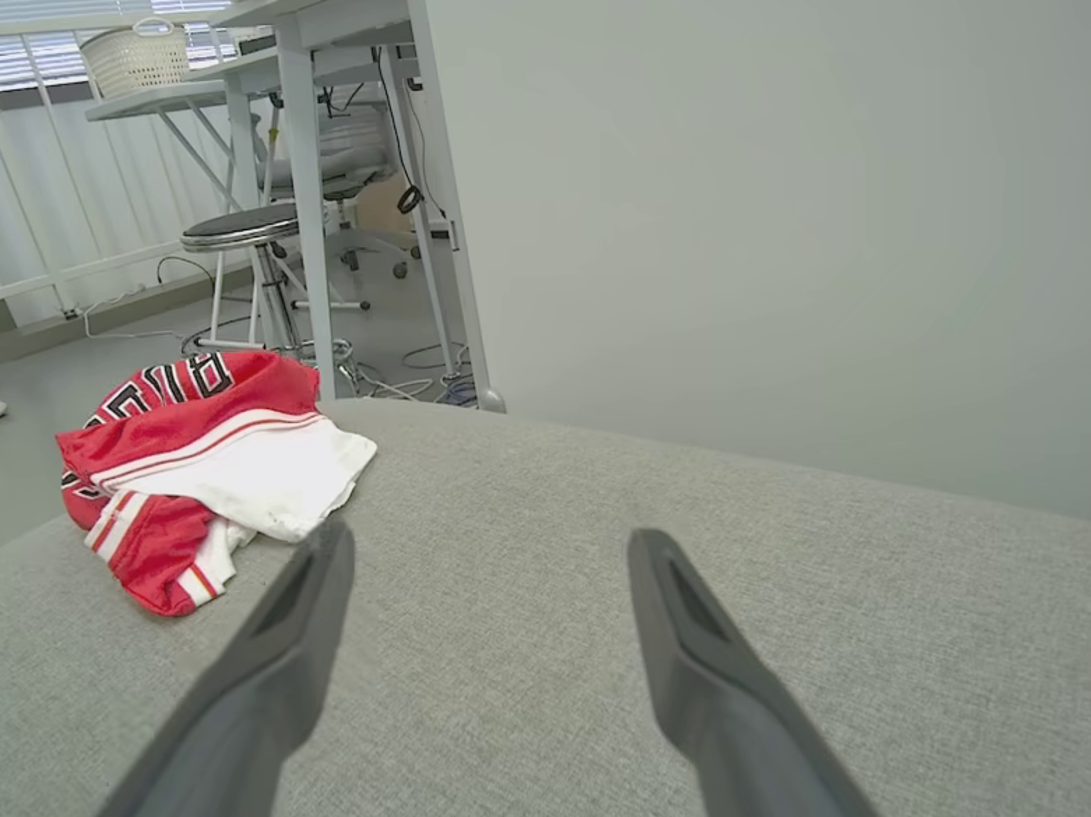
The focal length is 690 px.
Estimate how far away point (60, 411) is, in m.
2.175
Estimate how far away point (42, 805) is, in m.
0.269
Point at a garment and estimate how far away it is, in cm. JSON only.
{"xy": [208, 458], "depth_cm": 42.3}
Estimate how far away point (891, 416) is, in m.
0.553
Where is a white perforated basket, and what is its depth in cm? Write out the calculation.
Pixel: (134, 53)
Opposite edges: (88, 68), (188, 44)
Span in the image = sqrt((188 - 88)**2 + (68 - 44)**2) = 103 px
True span ~ 29.3 cm
Depth = focal length * true span / span in the image = 690 * 29.3 / 103 = 196.3 cm
